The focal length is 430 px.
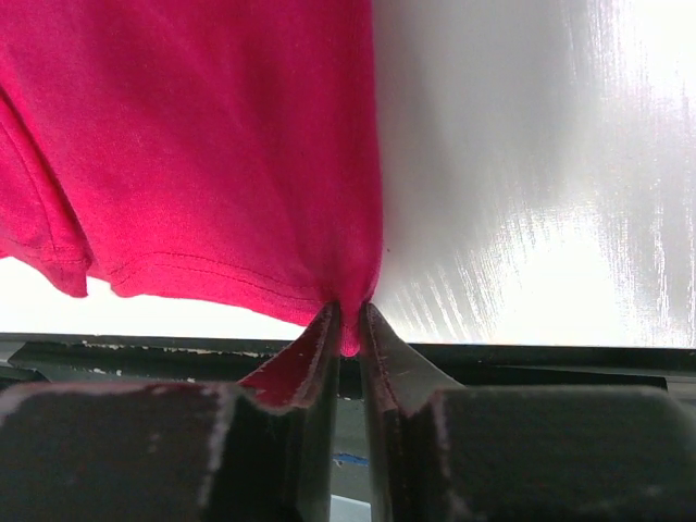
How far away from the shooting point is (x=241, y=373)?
0.24m

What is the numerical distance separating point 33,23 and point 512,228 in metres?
0.15

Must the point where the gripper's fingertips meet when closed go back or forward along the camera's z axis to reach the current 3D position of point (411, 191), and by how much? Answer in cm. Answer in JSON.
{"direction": "back", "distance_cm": 2.5}

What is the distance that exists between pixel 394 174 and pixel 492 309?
0.194 ft

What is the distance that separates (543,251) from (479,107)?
47 millimetres

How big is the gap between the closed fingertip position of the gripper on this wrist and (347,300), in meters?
0.004

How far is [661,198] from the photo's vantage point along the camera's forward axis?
101 millimetres

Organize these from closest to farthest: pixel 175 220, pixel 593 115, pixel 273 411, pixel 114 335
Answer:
pixel 273 411, pixel 593 115, pixel 175 220, pixel 114 335

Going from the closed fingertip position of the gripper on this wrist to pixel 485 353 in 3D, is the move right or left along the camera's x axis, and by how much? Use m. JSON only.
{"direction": "right", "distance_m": 0.054}

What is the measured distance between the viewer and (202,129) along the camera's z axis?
0.437ft

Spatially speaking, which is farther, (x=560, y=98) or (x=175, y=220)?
(x=175, y=220)

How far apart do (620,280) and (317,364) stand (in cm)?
9.0

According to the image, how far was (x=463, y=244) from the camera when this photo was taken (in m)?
0.13

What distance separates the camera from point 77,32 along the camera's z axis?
0.400ft

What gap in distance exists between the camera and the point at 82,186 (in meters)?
0.16

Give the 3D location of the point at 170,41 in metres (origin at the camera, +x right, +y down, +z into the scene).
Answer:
(-0.049, -0.060, 0.117)

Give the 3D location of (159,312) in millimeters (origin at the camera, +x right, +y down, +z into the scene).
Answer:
(-104, 28, 234)

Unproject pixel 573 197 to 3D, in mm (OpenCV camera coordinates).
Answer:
(57, -16, 108)

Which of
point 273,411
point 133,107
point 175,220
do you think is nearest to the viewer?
point 273,411

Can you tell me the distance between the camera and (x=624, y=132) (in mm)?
94

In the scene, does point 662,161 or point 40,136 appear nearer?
point 662,161

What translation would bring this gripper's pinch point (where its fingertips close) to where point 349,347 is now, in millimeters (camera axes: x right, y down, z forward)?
(1, 15, 11)

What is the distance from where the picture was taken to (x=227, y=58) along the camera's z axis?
117 millimetres

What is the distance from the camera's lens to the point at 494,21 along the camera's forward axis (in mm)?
90

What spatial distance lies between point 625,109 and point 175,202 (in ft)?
0.45

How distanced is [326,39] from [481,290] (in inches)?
3.50

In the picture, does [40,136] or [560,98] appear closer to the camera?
[560,98]
